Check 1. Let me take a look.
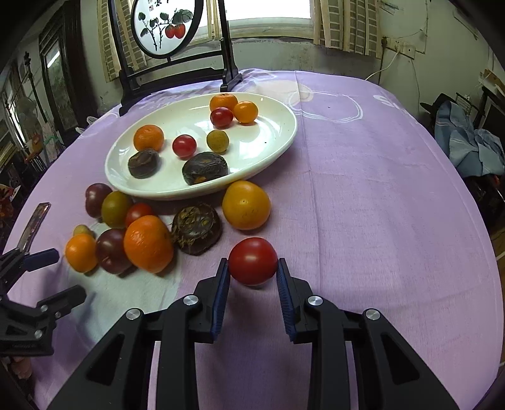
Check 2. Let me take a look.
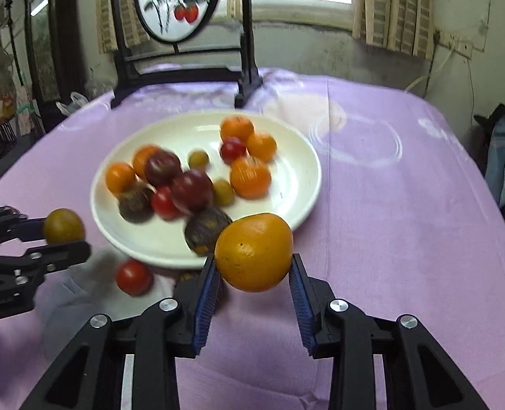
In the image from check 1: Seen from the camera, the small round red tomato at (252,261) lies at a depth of 0.108 metres.
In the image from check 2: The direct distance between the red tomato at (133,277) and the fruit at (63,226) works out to 0.069 metres.
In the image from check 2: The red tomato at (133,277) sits 0.167 metres from the camera.
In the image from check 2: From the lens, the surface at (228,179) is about 0.272 metres away.
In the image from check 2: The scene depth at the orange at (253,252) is 0.102 metres.
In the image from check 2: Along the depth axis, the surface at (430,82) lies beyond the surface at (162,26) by 0.337 metres.
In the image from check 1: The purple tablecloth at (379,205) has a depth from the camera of 0.158 metres.
